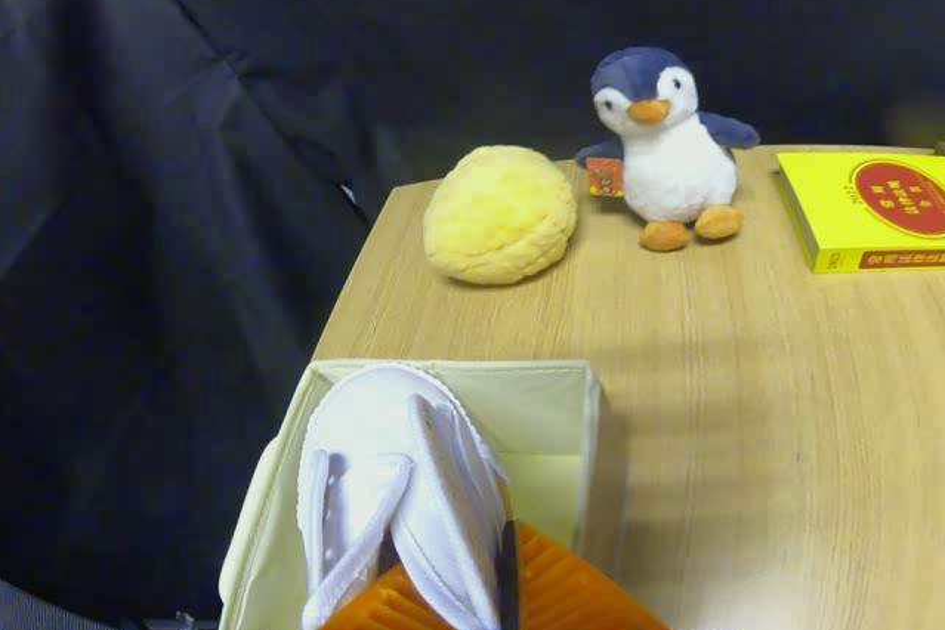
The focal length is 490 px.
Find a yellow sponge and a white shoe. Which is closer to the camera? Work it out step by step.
Yellow sponge: at (503, 215), depth ≈ 44.0 cm
White shoe: at (401, 487), depth ≈ 12.1 cm
Depths: 12.1 < 44.0
Answer: white shoe
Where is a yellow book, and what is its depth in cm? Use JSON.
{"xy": [893, 212], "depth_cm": 35.7}
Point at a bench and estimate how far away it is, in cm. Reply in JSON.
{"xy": [797, 428], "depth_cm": 32.3}
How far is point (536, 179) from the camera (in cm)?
45.1
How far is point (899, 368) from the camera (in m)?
0.308
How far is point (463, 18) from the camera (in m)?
0.569
